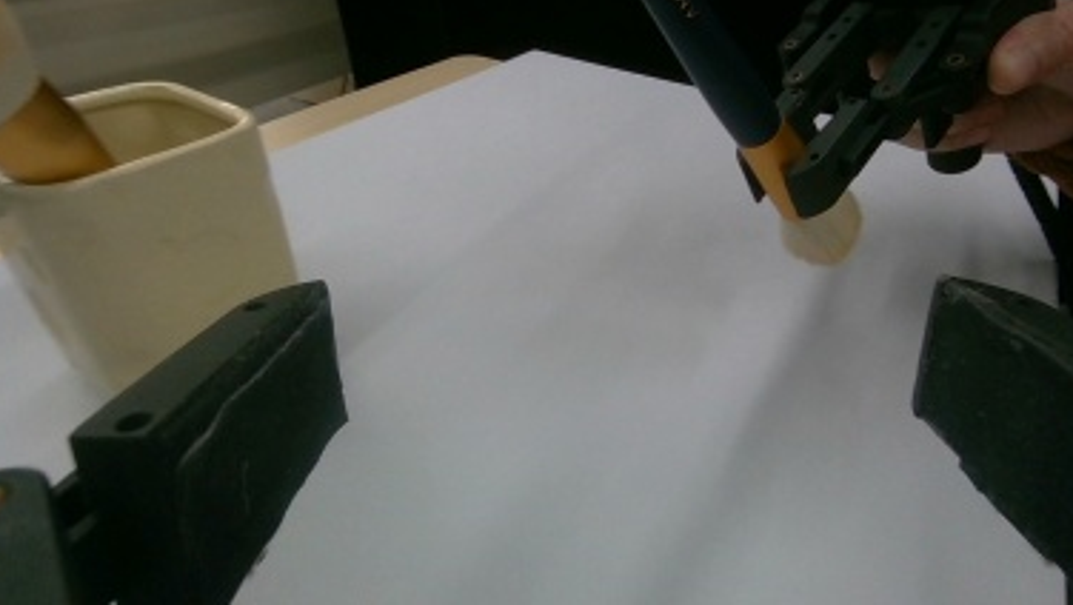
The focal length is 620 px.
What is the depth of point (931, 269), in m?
0.36
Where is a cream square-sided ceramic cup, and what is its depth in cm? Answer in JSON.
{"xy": [144, 243], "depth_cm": 21.1}
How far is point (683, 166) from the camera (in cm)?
46.2
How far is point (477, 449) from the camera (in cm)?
24.6
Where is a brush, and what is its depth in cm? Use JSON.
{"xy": [24, 132], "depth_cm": 17.9}
